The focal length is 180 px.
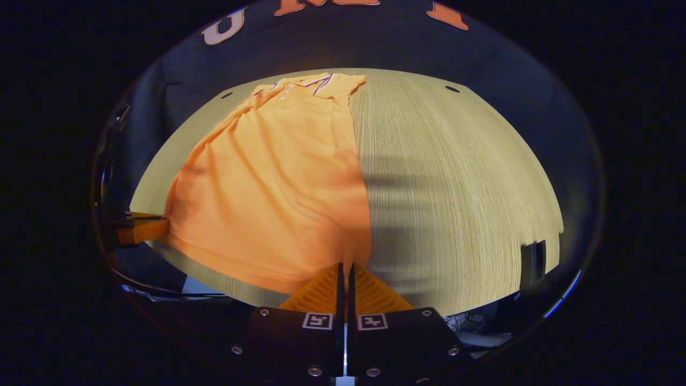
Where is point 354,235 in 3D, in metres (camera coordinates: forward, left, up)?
(0.151, -0.010, -0.038)

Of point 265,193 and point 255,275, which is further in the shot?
point 265,193

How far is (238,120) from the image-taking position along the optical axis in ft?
0.877

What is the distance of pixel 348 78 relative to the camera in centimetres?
34.1

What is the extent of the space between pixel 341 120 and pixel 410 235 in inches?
8.15

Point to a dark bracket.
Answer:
(529, 265)

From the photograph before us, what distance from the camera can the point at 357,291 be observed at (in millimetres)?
96

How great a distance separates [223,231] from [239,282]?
65mm

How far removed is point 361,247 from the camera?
146 millimetres

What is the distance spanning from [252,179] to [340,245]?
134mm

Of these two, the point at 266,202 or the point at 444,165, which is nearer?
the point at 266,202

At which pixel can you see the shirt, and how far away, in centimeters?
[278,182], 18.1 centimeters

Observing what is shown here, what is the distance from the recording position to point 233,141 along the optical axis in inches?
8.94

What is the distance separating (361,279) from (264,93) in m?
0.431

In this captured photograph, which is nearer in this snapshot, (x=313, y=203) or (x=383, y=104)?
(x=313, y=203)

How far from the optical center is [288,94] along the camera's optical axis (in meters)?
0.316

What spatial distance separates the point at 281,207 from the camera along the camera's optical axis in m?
0.165

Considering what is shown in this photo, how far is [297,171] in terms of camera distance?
0.189m

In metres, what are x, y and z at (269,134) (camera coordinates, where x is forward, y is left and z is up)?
(0.228, 0.113, 0.108)
